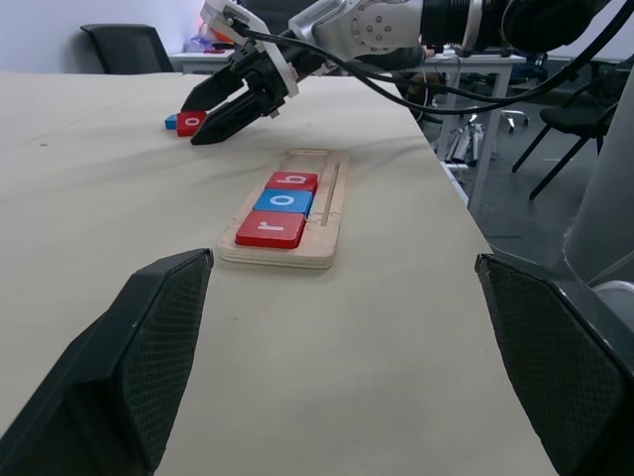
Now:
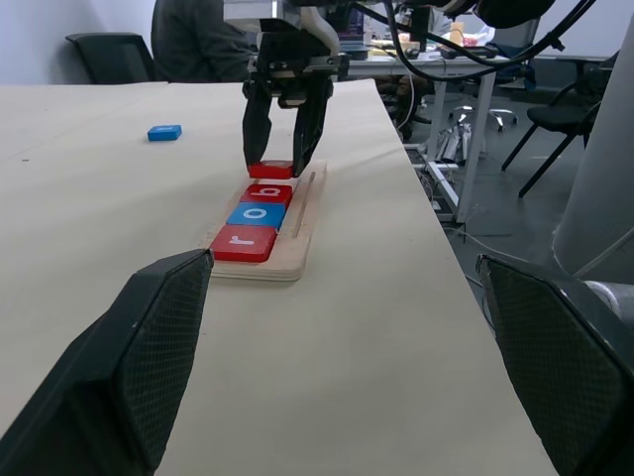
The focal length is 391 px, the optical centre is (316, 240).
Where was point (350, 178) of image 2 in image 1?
[375, 169]
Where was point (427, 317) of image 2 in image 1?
[467, 309]
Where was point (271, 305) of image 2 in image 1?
[304, 293]
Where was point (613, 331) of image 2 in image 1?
on the gripper
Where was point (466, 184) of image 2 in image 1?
[476, 185]
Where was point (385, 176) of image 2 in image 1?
[411, 167]
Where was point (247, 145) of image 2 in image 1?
moved
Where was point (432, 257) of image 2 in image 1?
[466, 249]
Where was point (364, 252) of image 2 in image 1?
[395, 242]
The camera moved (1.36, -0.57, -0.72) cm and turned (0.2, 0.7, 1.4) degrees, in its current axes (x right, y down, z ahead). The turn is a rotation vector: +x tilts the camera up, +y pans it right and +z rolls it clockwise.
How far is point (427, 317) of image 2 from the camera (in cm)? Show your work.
In image 1: (467, 309)
Lens distortion: small
Without the rotation = (467, 309) rotated by (-0.2, -0.7, -1.4) degrees = (463, 306)
Parallax in x = 463 − 427 = 36 px
Pixels from centre = 463 − 316 = 147 px
Depth = (focal length × move right − pixels from centre × move ahead) / parallax = (391 × 1.36 − 147 × (-0.72)) / 36 = (531.76 − (-105.84)) / 36 = 637.6 / 36 = 17.7 cm
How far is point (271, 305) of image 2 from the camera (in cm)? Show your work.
In image 1: (304, 293)
Lens distortion: small
Without the rotation = (304, 293) rotated by (-0.2, -0.7, -1.4) degrees = (301, 295)
Parallax in x = 301 − 271 = 30 px
Pixels from centre = 301 − 316 = -15 px
Depth = (focal length × move right − pixels from centre × move ahead) / parallax = (391 × 1.36 − (-15) × (-0.72)) / 30 = (531.76 − 10.8) / 30 = 520.96 / 30 = 17.4 cm
